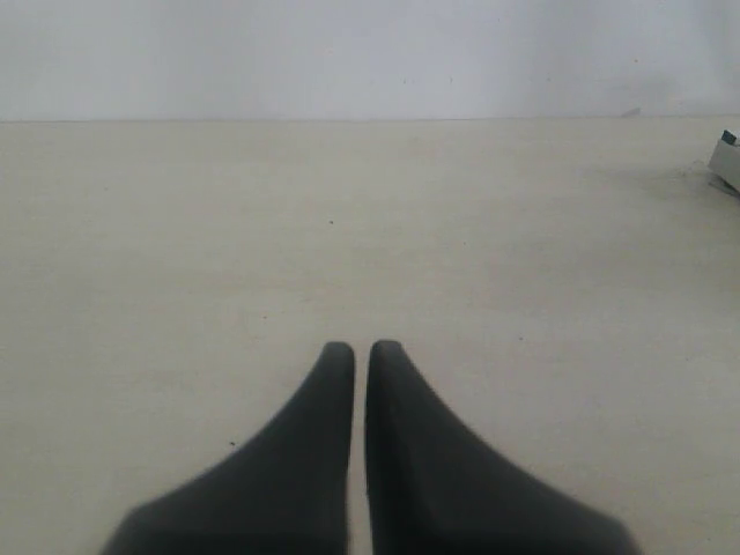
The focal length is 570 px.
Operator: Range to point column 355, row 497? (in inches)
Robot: Around 11.3 inches
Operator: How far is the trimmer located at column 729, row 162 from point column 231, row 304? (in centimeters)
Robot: Around 47.4 centimeters
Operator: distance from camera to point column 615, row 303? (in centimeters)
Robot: Around 40.9 centimeters
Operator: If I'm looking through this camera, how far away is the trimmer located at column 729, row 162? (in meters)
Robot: Around 0.542 meters
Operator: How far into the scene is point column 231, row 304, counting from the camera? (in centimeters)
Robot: Around 40.8 centimeters
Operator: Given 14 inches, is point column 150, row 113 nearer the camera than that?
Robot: No
